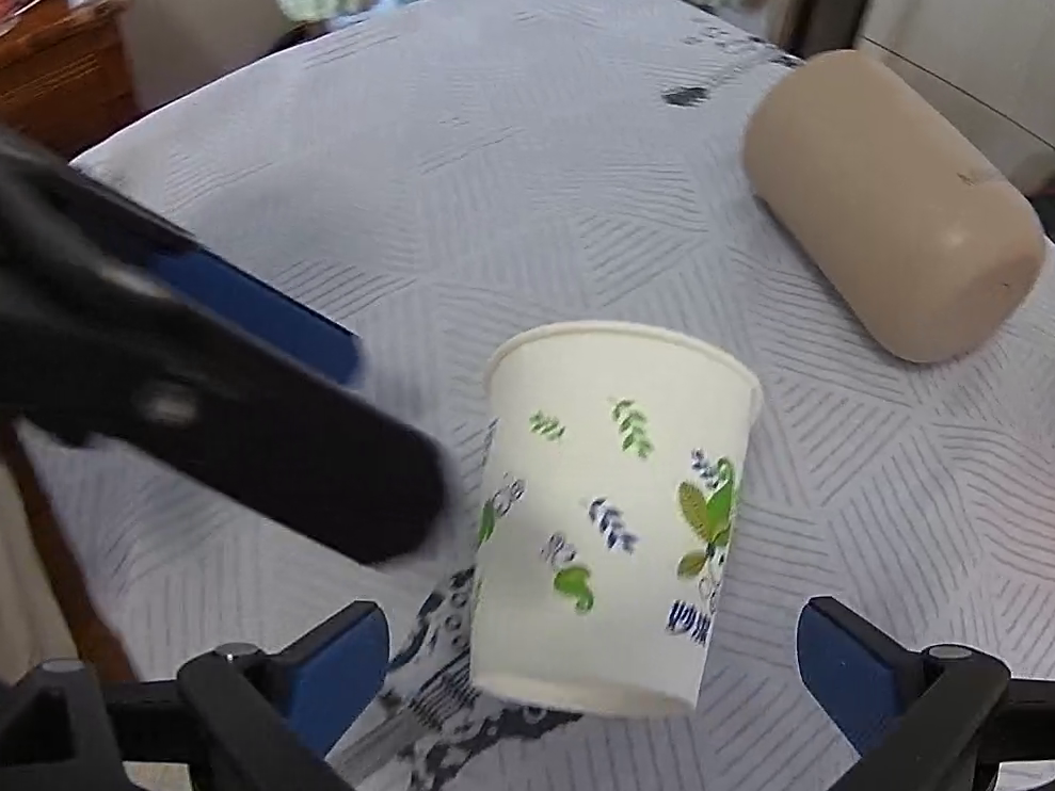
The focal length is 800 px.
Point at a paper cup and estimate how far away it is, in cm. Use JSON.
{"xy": [617, 513], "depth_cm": 15.2}
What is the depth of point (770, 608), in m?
0.22
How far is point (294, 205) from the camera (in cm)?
29.0
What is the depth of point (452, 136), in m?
0.32
